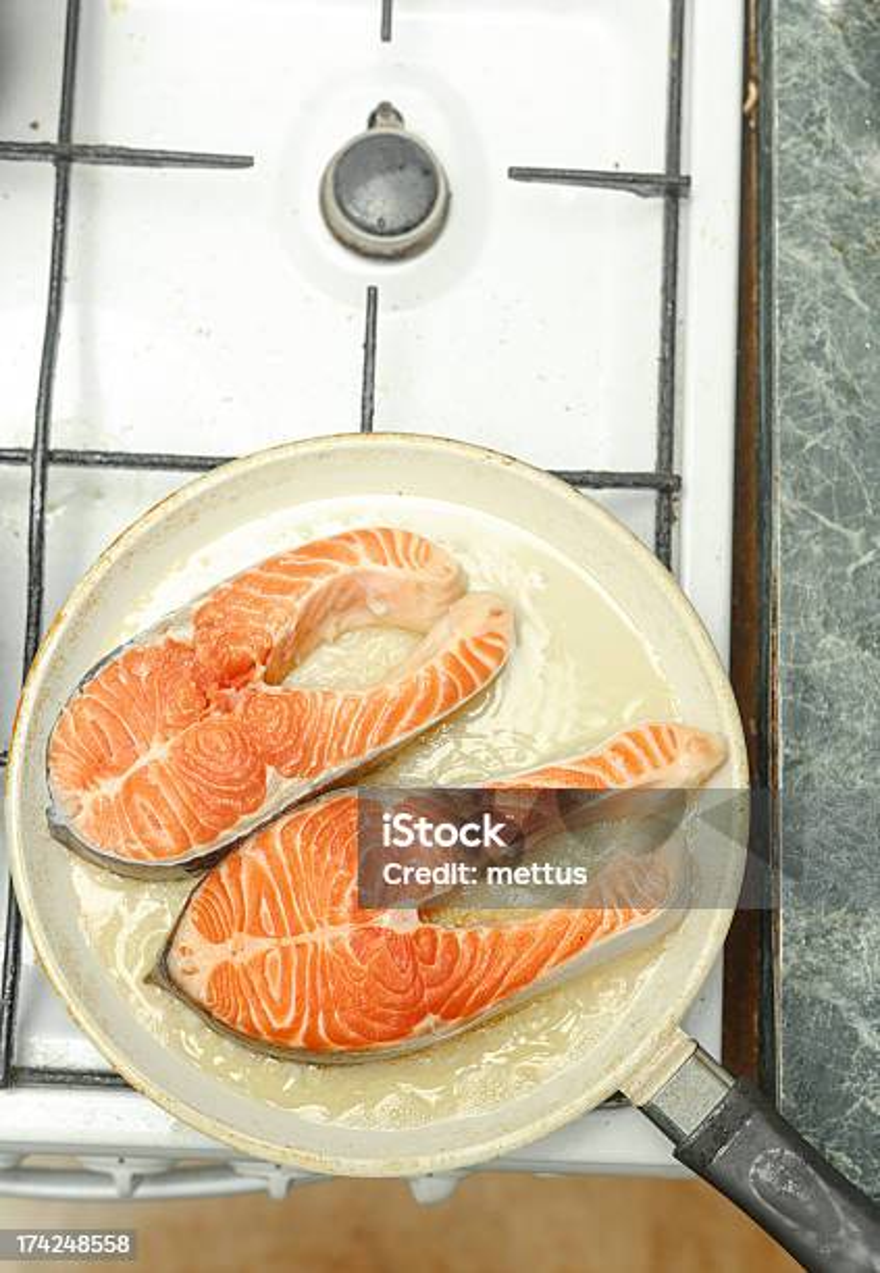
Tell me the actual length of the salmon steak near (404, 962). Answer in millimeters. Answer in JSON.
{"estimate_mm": 189}
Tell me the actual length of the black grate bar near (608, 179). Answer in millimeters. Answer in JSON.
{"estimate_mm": 70}
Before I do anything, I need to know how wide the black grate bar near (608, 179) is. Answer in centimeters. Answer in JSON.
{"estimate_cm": 0.6}
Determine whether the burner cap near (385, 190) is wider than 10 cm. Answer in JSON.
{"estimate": false}
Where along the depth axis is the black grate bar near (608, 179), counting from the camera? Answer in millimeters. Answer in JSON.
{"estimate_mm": 798}
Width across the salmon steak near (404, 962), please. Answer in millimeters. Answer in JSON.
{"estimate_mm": 92}
